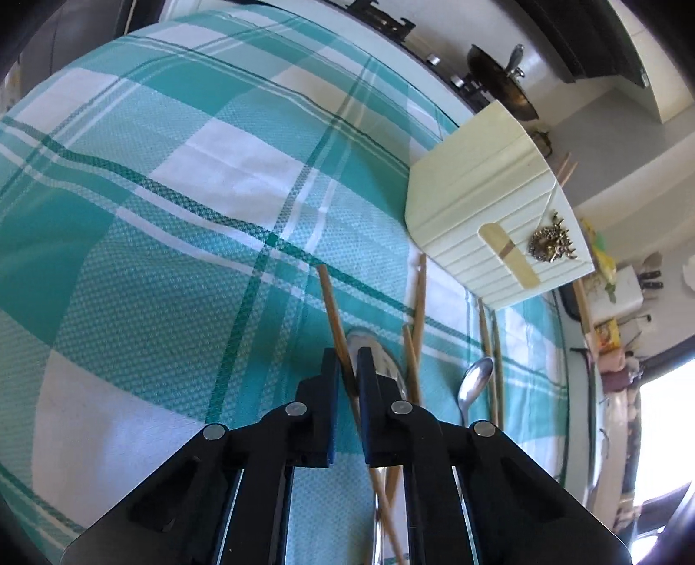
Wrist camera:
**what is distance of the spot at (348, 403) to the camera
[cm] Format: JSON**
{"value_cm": 12.9}

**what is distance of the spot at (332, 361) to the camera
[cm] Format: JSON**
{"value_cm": 11.0}

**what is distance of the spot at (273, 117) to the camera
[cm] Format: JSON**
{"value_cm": 17.3}

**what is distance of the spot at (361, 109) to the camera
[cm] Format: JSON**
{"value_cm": 26.1}

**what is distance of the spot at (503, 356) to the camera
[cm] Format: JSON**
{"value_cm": 24.5}

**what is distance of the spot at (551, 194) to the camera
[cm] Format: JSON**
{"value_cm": 13.2}

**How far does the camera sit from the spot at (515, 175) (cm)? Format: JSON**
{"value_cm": 13.7}

